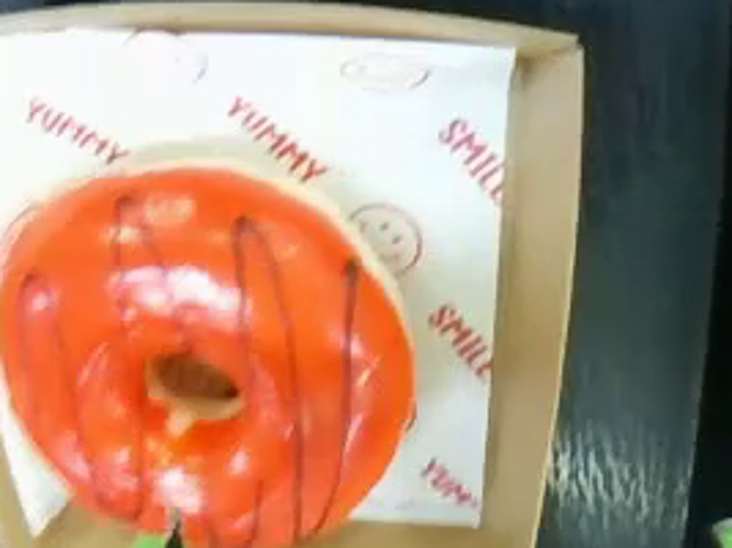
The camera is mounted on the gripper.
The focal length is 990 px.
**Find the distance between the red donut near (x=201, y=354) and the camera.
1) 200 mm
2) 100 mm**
1)

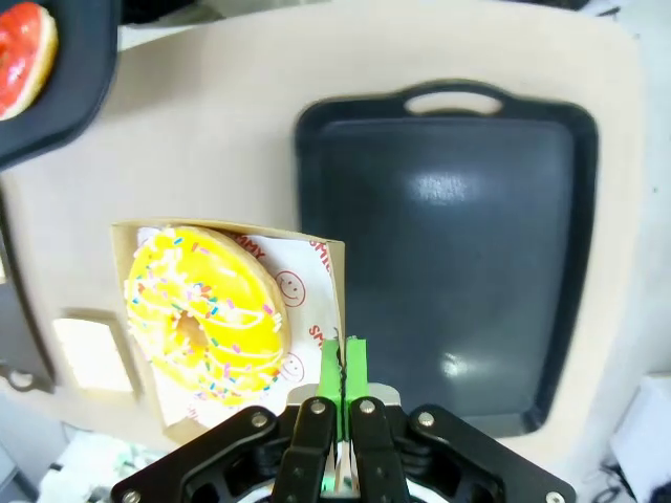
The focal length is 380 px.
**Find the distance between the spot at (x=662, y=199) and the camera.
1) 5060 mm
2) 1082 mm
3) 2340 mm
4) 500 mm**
2)

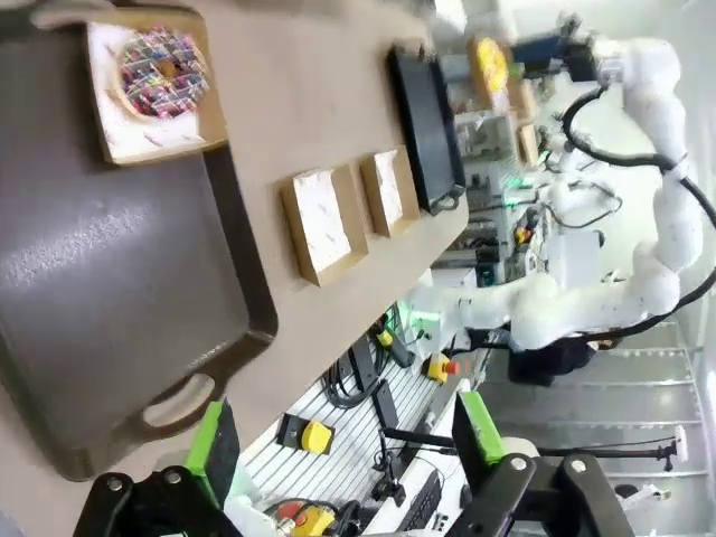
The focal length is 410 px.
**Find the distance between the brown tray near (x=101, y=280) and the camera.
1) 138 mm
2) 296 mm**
2)

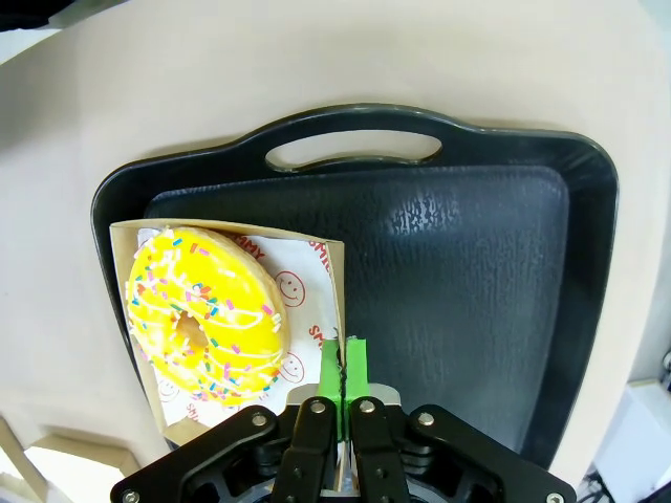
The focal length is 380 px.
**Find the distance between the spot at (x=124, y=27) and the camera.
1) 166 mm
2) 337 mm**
1)

